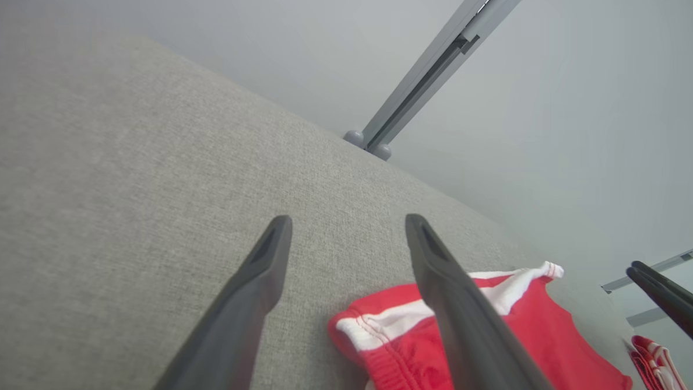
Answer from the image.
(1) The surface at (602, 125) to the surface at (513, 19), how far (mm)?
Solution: about 309 millimeters
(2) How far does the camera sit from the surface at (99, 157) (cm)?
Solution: about 14.7 centimeters
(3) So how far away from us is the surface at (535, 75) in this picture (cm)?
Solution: about 51.4 centimeters
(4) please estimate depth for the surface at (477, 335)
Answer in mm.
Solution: about 61 millimeters
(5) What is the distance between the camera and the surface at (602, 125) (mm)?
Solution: about 560 millimeters
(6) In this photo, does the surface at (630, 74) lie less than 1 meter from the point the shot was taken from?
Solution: yes
